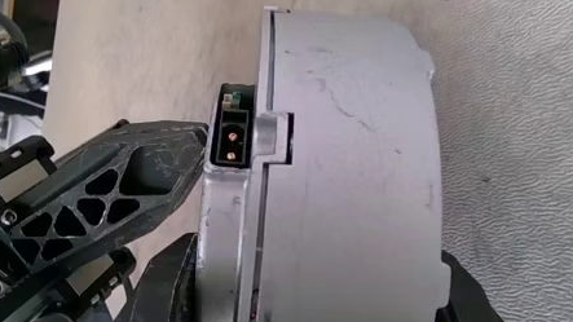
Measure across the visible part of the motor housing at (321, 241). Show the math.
Actual size: about 3.5 cm
Endpoints: (199, 233), (439, 250)
Apparent size = sqrt((439 - 199)^2 + (250 - 233)^2) = 241 px
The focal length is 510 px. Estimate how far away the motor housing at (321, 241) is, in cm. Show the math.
Depth = focal length * actual size / apparent size = 510 * 3.5 / 241 = 7.4 cm
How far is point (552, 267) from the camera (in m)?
0.098
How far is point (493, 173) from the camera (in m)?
0.111
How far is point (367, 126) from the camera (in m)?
0.075
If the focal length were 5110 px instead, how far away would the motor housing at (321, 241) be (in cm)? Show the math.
Depth = focal length * actual size / apparent size = 5110 * 3.5 / 241 = 74.2 cm
